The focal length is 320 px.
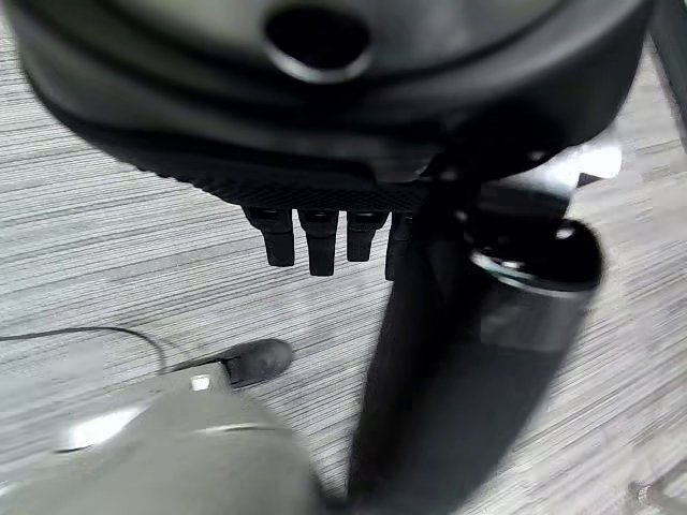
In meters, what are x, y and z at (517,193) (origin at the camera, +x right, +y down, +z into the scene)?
(0.031, -0.015, 0.064)

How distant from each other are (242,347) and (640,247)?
1.019m

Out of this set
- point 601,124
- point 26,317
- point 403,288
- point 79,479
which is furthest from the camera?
point 26,317

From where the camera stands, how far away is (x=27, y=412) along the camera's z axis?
47.8cm

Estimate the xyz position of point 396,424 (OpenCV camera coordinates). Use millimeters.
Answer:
(9, 38, 81)

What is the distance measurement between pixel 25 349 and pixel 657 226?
4.606ft

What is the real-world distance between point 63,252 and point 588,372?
3.529ft

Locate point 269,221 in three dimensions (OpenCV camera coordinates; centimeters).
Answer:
(-3.1, -1.7, 11.5)

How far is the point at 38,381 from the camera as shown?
0.484 m

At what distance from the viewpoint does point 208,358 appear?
21.31 inches

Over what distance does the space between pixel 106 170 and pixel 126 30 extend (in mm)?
630

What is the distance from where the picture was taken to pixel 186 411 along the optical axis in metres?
0.193

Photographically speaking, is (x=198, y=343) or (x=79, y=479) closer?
(x=79, y=479)

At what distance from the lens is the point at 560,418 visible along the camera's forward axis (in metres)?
0.736

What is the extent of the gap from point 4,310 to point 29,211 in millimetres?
153

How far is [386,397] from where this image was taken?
0.268 ft

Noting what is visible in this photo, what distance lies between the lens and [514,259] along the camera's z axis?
0.207 ft

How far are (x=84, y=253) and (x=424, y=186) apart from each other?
62.9cm

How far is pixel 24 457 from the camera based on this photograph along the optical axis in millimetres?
472

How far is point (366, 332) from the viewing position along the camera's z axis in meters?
0.614

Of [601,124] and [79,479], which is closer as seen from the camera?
[601,124]

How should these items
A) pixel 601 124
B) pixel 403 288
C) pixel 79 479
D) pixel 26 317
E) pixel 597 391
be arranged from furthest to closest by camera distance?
pixel 597 391 > pixel 26 317 > pixel 79 479 > pixel 403 288 > pixel 601 124
